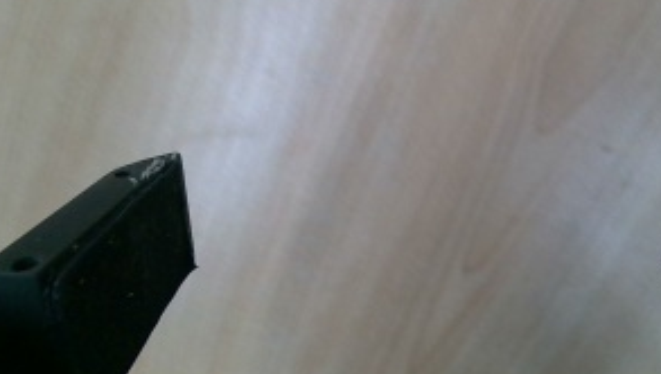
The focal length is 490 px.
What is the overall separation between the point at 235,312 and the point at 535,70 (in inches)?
5.98

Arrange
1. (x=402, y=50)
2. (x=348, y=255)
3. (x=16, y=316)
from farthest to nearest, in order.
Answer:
1. (x=348, y=255)
2. (x=402, y=50)
3. (x=16, y=316)

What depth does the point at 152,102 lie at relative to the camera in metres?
0.186

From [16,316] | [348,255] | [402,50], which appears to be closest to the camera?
[16,316]

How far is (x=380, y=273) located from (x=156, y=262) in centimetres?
12.0

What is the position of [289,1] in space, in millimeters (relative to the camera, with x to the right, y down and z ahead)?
(-14, -64, 167)

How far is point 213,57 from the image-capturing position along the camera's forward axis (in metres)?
0.177

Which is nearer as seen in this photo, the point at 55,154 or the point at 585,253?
the point at 585,253

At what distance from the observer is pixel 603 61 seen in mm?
156

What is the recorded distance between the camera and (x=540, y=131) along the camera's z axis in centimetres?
16.7

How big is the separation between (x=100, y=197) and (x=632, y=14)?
0.163m

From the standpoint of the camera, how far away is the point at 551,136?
16.7 cm

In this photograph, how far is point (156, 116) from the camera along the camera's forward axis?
7.39 inches

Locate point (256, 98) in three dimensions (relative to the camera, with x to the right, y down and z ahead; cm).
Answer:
(-2.6, -3.2, 17.9)

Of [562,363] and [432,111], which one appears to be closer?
[432,111]

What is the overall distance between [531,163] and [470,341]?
0.253 ft

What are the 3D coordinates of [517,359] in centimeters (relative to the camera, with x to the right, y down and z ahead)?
(7.6, 7.0, 19.5)

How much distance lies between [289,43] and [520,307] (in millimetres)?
132

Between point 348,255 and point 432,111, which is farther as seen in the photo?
point 348,255

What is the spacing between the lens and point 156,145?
0.629 ft

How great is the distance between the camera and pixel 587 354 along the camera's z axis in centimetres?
19.0

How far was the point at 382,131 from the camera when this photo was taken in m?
0.175

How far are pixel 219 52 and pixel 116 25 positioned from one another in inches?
1.51
